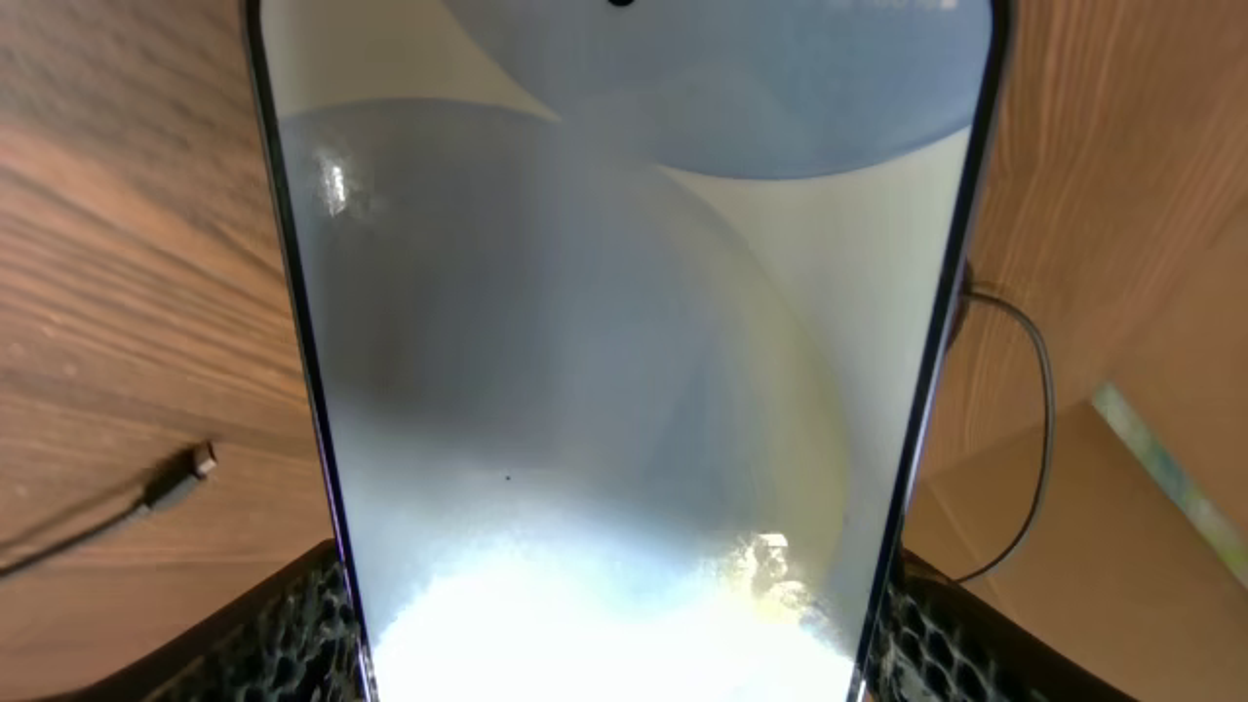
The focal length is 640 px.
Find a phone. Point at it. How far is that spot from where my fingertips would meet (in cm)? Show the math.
Where the fingertips would meet: at (619, 576), depth ≈ 9.5 cm
Phone: at (626, 197), depth ≈ 6.4 cm
Forward = object depth − fingertip depth = 6.4 − 9.5 = -3.1 cm
Right of the fingertips ≈ 0.1 cm
Down from the fingertips ≈ -4.9 cm
Total distance = √(forward² + right² + down²) = √((-3.1)² + 0.1² + (-4.9)²) = 5.8 cm
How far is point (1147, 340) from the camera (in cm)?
58.3
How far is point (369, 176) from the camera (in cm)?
6.3
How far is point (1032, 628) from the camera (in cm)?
71.4
